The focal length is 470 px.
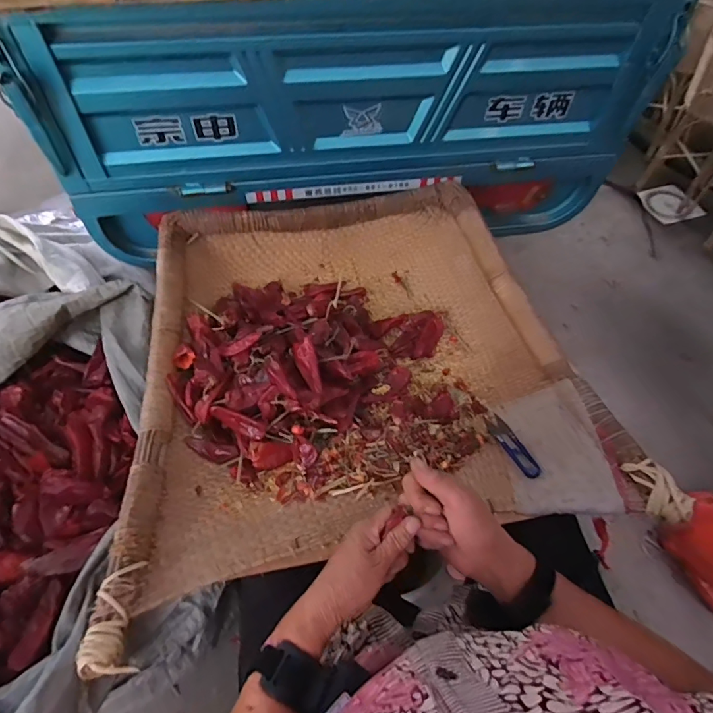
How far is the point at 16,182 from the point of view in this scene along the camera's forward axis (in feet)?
6.086

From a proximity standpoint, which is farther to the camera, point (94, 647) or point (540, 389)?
point (540, 389)

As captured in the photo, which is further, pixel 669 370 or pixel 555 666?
pixel 669 370

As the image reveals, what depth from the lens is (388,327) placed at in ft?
2.637

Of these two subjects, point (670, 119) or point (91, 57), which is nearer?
point (91, 57)

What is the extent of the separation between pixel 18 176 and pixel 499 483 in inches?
85.51

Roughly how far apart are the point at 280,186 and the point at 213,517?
630mm

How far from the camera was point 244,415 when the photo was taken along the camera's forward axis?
2.111 ft

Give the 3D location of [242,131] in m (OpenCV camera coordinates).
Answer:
(-0.201, -0.399, 0.830)

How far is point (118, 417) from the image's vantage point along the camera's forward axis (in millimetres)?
653

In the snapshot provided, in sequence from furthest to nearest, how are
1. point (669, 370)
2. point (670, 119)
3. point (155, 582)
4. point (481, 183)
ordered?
point (670, 119), point (669, 370), point (481, 183), point (155, 582)

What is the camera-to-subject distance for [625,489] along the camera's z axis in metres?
0.593

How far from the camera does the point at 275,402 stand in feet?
2.154

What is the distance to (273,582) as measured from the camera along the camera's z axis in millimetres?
581

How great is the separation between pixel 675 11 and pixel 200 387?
97.1cm

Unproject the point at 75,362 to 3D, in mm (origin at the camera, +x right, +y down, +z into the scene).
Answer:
(-442, 10, 736)

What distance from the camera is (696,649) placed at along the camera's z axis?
0.968m

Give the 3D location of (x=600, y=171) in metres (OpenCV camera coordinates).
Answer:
(0.542, -0.412, 1.039)

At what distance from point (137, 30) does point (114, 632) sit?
777mm

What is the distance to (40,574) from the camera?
0.551 metres

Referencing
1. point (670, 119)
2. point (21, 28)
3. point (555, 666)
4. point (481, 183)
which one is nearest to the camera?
point (555, 666)

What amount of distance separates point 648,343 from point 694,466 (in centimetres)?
40.7

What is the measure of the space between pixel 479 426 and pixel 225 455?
1.198 feet
